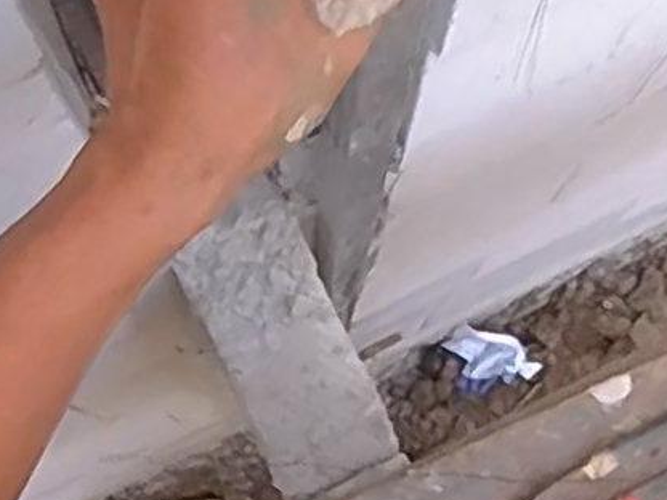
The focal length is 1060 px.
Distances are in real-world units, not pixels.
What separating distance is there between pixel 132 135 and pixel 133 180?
1.7 cm

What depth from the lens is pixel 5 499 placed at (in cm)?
33.5

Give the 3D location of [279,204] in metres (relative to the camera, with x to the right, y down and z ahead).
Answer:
(-0.042, -0.035, 0.803)

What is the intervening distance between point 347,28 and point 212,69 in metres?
0.052

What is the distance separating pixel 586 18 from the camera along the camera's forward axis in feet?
2.460

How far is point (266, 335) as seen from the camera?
0.811 m

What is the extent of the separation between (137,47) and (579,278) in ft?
6.867

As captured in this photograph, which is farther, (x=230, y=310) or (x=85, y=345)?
(x=230, y=310)

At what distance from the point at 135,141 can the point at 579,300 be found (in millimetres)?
2106

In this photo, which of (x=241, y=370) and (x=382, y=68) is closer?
(x=382, y=68)

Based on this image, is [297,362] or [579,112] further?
[579,112]

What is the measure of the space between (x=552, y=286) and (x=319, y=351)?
1.612 m

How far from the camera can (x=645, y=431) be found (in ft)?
2.168

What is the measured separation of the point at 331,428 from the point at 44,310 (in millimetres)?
497

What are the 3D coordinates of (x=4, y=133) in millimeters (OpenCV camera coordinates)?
(-155, -55, 489)

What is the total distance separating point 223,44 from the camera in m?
0.343

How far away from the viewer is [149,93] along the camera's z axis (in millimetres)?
352

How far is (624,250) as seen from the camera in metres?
2.343

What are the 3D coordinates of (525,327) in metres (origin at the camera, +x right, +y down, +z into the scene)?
(0.422, 0.172, 2.370)

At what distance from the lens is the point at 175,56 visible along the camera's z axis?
34.7cm

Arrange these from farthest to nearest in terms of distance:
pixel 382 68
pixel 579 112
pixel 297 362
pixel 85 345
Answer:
pixel 579 112, pixel 297 362, pixel 382 68, pixel 85 345

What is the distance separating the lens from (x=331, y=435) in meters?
0.803

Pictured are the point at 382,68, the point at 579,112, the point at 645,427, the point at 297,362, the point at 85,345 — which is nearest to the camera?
the point at 85,345
